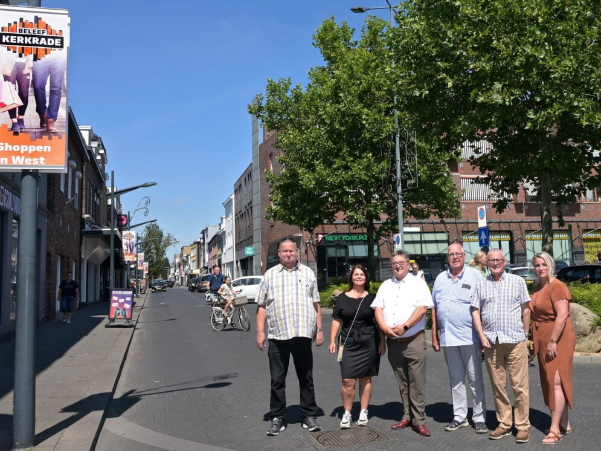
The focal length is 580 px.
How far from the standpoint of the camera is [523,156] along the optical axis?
550 inches

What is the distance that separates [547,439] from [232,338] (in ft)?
34.3

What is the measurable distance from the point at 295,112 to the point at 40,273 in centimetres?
1310

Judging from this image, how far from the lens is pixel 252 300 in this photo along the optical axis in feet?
108

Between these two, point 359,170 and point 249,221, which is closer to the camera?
point 359,170

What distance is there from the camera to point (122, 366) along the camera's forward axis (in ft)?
34.3

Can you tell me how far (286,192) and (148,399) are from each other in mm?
18640

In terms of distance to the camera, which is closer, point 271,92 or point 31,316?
point 31,316

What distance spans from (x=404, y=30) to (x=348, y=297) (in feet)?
32.3

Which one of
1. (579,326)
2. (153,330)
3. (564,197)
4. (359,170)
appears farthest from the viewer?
(359,170)

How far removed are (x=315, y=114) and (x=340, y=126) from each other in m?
2.01

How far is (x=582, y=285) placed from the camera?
40.0ft

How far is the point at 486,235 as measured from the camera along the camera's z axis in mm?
13159

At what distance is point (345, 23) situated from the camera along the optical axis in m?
25.3

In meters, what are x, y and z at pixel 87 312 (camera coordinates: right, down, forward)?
(-9.19, 3.75, 24.93)

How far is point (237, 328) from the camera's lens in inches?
678

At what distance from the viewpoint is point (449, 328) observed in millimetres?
5691

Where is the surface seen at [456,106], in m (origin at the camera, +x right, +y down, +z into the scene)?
(3.70, -2.82, 13.70)

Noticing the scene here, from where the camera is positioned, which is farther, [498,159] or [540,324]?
[498,159]

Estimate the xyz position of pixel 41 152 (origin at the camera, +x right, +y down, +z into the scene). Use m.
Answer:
(-2.33, -0.66, 5.20)

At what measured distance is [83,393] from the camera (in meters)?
7.60

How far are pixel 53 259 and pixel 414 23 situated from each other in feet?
46.5

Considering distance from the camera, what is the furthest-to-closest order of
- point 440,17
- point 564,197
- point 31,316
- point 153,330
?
point 153,330, point 564,197, point 440,17, point 31,316
